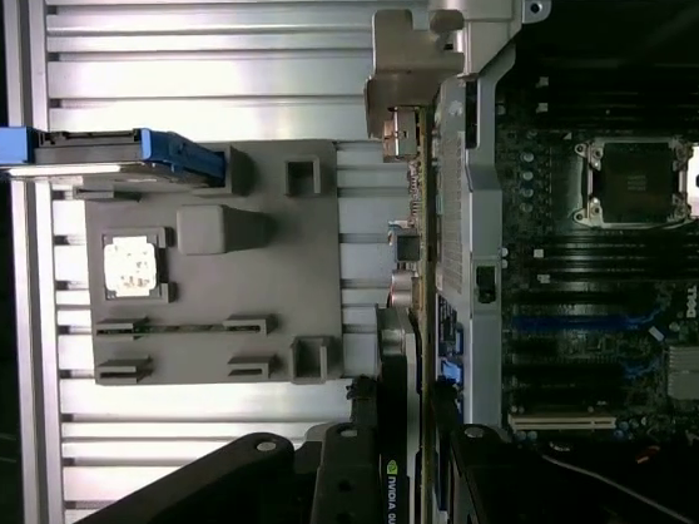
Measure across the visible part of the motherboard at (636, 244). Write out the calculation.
Physical size ≈ 30.7 cm
Opposite edges: (636, 70), (636, 438)
Apparent size = 438 - 70 = 368 px
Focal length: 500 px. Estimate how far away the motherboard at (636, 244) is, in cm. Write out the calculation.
Depth = focal length × physical size / apparent size = 500 × 30.7 / 368 = 41.7 cm
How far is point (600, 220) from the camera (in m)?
0.405
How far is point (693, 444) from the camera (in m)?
0.407
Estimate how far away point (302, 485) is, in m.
0.098
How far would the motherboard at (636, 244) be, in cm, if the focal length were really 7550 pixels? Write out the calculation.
Depth = focal length × physical size / apparent size = 7550 × 30.7 / 368 = 629.9 cm
